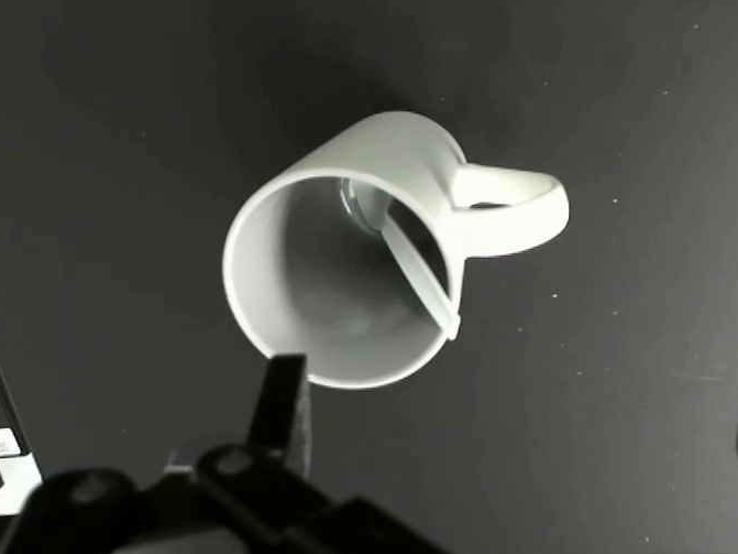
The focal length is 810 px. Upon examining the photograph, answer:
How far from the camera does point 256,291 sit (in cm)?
30.5

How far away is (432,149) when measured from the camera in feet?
1.093

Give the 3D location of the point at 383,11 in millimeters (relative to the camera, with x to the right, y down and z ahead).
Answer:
(7, -120, 367)

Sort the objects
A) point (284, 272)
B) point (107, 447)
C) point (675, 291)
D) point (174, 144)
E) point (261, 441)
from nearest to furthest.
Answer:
point (261, 441) < point (284, 272) < point (675, 291) < point (174, 144) < point (107, 447)

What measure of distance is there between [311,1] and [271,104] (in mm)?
52

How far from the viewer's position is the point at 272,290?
315mm

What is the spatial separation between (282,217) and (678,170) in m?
0.182

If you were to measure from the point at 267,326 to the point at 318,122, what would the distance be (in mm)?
130

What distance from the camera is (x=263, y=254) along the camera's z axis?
312 millimetres

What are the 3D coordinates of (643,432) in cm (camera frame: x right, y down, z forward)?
(14.5, 8.2, 42.4)

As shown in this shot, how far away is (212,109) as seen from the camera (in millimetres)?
402

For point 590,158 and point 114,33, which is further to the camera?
point 114,33

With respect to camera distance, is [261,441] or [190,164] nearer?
[261,441]

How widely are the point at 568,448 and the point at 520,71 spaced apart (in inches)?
8.03

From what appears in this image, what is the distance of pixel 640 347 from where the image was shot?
405 millimetres

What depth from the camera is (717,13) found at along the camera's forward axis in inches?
13.33

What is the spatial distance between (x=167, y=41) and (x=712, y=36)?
0.248 metres

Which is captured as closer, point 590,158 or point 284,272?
point 284,272

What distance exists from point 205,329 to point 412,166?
208 millimetres

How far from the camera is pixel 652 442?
0.425m

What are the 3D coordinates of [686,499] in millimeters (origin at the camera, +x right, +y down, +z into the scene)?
(173, 121, 434)

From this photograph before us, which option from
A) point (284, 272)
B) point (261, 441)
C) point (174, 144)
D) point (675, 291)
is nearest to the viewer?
point (261, 441)

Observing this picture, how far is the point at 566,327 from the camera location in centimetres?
40.9
